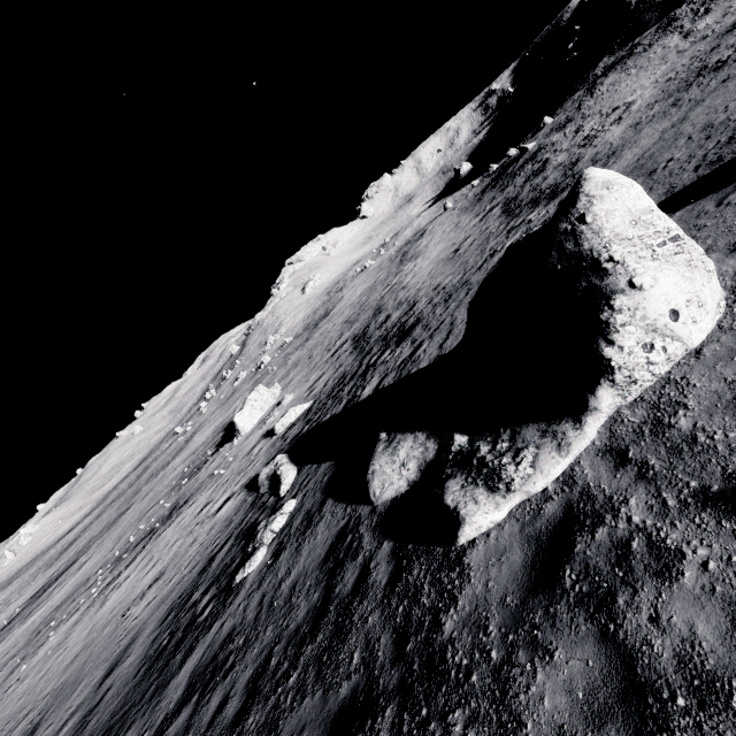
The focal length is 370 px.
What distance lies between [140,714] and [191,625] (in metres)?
2.25

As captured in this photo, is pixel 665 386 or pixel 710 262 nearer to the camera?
pixel 665 386

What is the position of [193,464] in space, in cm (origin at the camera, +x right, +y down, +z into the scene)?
(-1815, 1001, 3834)

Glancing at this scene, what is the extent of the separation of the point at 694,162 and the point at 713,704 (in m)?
13.7

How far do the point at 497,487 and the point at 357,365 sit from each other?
59.5ft

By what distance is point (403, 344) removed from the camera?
19.7 m

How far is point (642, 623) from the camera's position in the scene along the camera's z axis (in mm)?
3518

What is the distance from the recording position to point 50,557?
55219 mm

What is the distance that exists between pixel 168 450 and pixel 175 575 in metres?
57.1

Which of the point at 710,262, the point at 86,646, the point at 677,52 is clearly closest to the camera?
the point at 710,262

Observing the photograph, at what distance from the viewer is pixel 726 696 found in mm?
2818

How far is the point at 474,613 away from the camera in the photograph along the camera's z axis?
16.1 ft

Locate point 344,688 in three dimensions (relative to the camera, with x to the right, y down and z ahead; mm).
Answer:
(-360, 4892, 5621)

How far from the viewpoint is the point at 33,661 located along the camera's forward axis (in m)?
20.9

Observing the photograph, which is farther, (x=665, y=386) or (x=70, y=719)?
(x=70, y=719)

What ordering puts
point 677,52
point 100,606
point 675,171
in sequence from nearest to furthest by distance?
point 675,171 < point 100,606 < point 677,52

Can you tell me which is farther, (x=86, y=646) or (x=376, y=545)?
(x=86, y=646)

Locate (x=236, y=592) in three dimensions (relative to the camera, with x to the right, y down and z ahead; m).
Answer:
(-3.96, 6.76, 11.07)

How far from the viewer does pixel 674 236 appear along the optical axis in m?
5.98

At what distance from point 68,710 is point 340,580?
560 inches

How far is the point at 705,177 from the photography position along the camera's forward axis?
950 cm

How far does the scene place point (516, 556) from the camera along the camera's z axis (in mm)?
5082

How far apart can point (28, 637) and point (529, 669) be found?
123 feet
